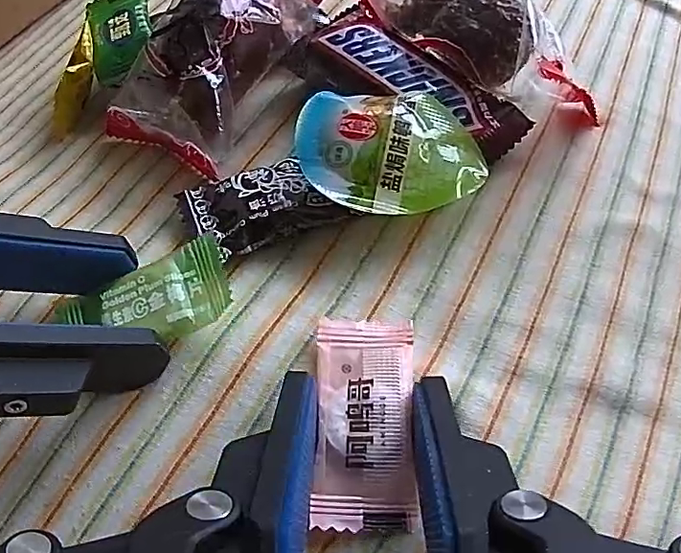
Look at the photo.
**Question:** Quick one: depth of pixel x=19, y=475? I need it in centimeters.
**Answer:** About 12.3 centimeters from the camera.

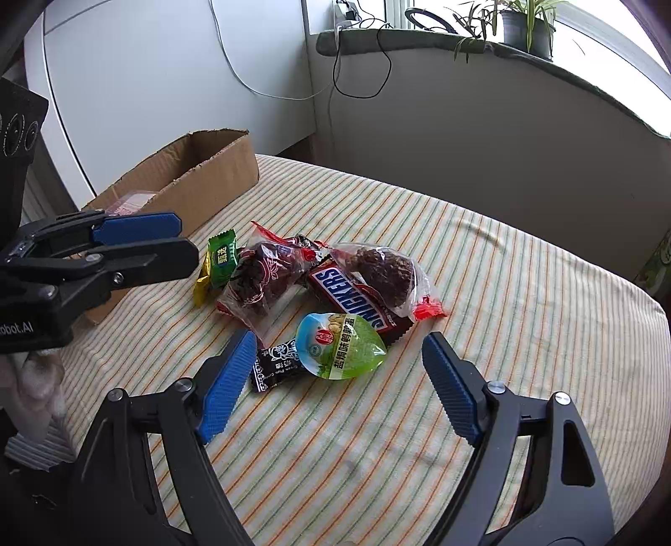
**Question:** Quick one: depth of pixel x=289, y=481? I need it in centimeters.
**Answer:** About 10.1 centimeters from the camera.

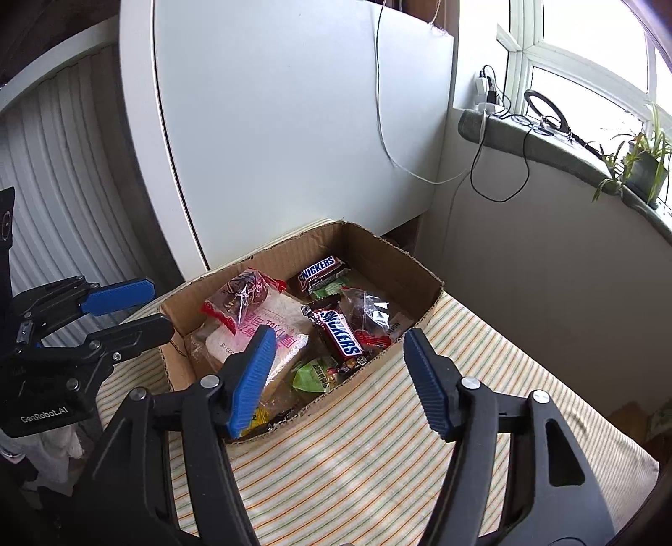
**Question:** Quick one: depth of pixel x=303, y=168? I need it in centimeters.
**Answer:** About 38.0 centimeters from the camera.

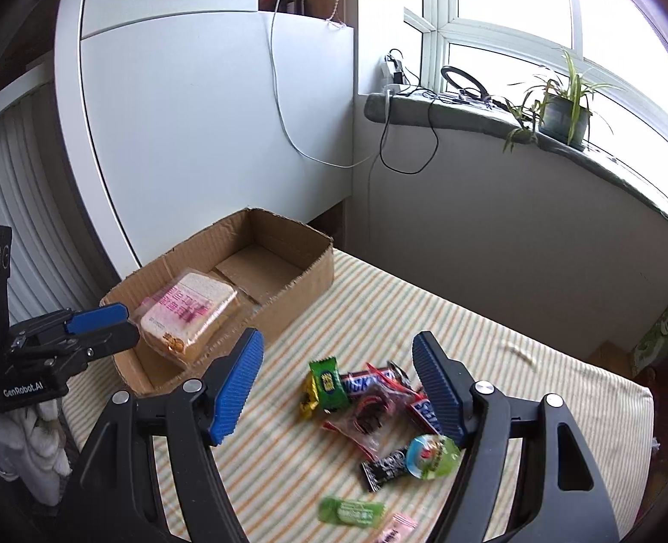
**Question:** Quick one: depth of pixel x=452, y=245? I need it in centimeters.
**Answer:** About 66.4 centimeters from the camera.

